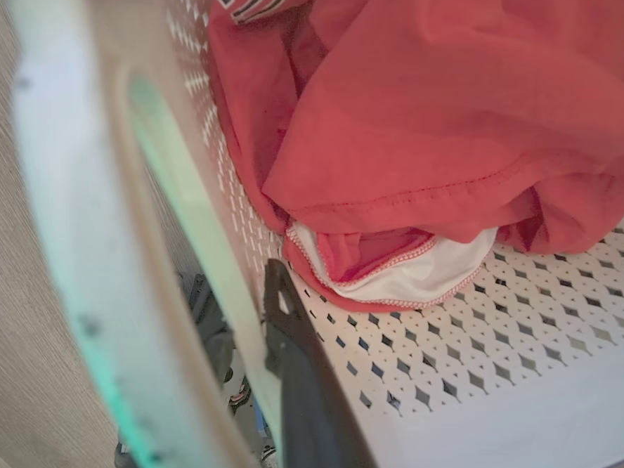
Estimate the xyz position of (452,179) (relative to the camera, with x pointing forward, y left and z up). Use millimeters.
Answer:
(134, -51, 20)

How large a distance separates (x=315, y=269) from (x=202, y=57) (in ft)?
0.309

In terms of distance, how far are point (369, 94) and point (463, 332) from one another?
0.385ft

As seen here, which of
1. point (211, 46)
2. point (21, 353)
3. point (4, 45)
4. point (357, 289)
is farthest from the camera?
point (21, 353)

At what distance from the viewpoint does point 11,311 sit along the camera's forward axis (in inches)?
14.73

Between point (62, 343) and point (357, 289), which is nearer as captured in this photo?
point (357, 289)

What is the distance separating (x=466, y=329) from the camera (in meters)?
0.168

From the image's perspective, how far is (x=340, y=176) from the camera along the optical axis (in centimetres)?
12.6

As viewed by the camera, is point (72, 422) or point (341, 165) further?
point (72, 422)

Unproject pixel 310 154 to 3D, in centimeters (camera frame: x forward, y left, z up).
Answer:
(12.0, 0.1, 2.8)

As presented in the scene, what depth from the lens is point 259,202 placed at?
0.137 metres

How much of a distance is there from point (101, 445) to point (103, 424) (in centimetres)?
4.6

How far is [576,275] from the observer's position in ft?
0.601

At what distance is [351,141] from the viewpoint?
4.69 inches

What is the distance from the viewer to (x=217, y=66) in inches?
4.45

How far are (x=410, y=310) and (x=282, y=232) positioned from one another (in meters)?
0.073

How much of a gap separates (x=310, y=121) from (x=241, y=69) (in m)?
0.032

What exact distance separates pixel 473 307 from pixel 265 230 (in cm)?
10.7

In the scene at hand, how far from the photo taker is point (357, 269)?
0.518 ft

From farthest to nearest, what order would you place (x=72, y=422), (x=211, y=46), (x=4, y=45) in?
(x=72, y=422), (x=4, y=45), (x=211, y=46)

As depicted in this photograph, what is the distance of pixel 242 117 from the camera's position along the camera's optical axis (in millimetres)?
122

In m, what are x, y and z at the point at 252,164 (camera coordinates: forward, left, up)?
(0.130, 0.023, 0.027)

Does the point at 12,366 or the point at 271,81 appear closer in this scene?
the point at 271,81
